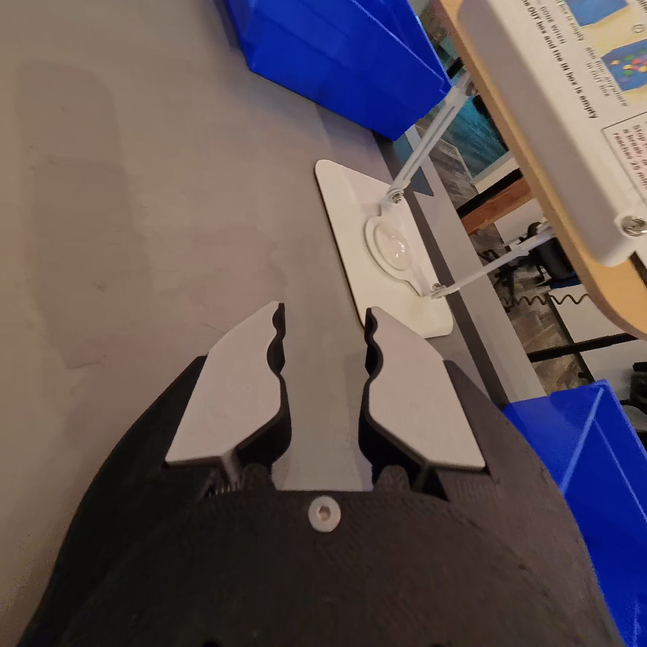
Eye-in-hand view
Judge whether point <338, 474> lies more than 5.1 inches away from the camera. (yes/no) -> Yes.
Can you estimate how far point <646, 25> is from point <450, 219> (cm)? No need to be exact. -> 31 centimetres.
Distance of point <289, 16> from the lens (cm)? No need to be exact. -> 26 centimetres.
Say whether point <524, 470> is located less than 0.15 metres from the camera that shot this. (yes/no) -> Yes.
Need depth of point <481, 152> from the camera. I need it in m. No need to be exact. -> 4.50 metres.
